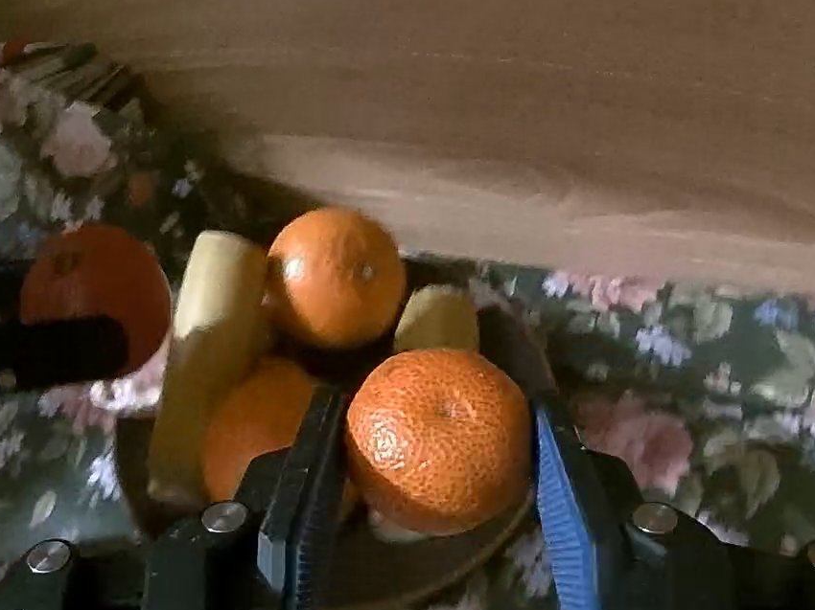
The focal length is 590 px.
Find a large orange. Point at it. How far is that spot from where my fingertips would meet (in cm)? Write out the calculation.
Where the fingertips would meet: pixel (439, 426), depth ≈ 12.9 cm
Large orange: pixel (436, 421), depth ≈ 10.0 cm
Forward = object depth - fingertip depth = 10.0 - 12.9 = -2.9 cm
Right of the fingertips ≈ -0.1 cm
Down from the fingertips ≈ -0.9 cm
Distance = √(forward² + right² + down²) = √((-2.9)² + (-0.1)² + (-0.9)²) = 3.0 cm
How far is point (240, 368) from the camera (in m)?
0.221
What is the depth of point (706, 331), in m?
0.280
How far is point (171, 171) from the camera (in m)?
0.313
